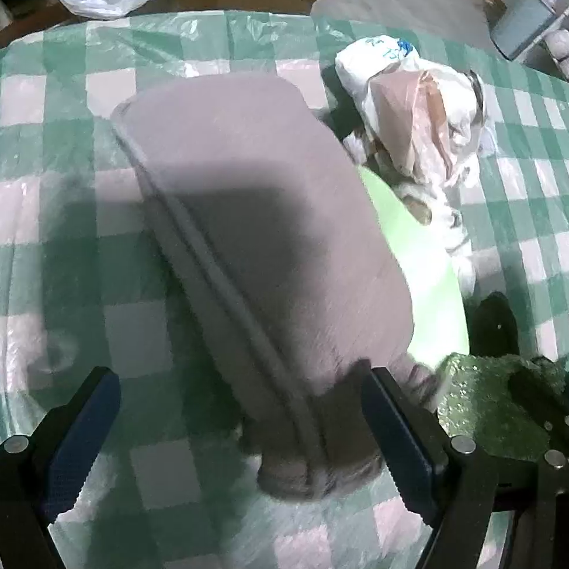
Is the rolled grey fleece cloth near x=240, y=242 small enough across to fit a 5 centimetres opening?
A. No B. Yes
A
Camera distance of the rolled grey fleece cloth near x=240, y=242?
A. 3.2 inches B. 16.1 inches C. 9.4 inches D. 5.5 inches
D
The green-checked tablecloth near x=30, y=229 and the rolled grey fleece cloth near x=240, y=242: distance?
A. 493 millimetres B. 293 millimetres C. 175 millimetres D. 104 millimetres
D
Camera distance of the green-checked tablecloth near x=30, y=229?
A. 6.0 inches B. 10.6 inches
A
